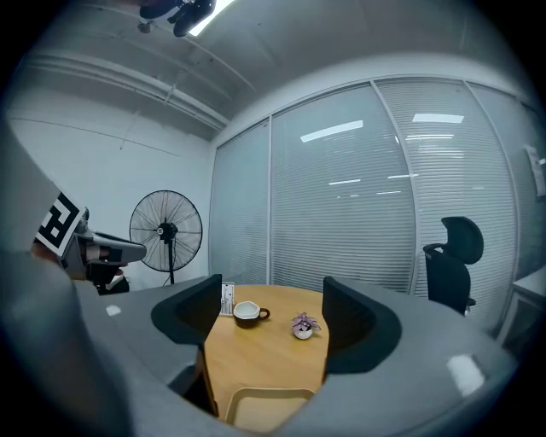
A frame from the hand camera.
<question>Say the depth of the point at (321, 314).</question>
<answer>Depth: 45.2 cm.</answer>
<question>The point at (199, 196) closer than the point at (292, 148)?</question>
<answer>Nope</answer>
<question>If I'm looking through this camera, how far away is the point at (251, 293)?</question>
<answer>It's roughly 64.9 cm from the lens.</answer>
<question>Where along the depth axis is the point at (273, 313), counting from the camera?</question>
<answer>I'd estimate 47.2 cm.</answer>
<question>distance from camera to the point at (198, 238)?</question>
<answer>Roughly 107.7 cm from the viewpoint.</answer>
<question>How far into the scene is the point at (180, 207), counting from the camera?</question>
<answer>104.4 cm from the camera.</answer>
